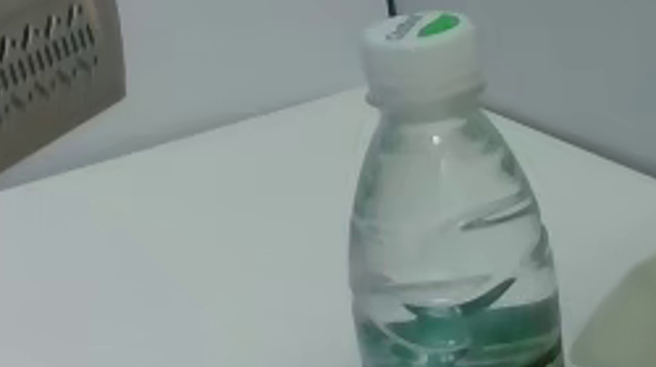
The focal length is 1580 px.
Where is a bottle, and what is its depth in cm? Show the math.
Location: (463, 360)
Edges: (356, 327), (560, 306)
Apparent size = √((560 - 356)² + (327 - 306)²) = 205 px
Physical size ≈ 5.9 cm
Depth = focal length × physical size / apparent size = 1580 × 5.9 / 205 = 45.5 cm
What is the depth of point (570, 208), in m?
0.770
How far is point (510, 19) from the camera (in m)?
0.873
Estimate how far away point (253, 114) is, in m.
0.969
